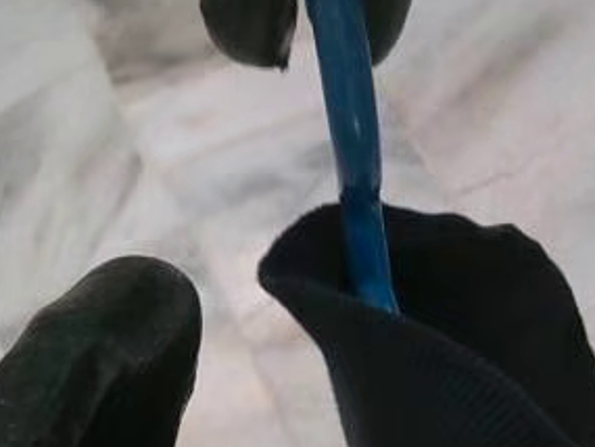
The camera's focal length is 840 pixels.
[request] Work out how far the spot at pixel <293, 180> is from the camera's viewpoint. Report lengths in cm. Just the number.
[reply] 91.2
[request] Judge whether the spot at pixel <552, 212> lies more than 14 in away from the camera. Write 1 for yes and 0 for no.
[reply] 1
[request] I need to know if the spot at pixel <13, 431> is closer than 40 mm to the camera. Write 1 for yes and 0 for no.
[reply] 0
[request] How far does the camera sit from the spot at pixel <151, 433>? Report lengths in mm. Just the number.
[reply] 82
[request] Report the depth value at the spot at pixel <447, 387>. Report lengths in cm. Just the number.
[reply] 9.9
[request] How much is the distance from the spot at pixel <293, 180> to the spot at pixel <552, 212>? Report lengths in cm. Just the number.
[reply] 27.6
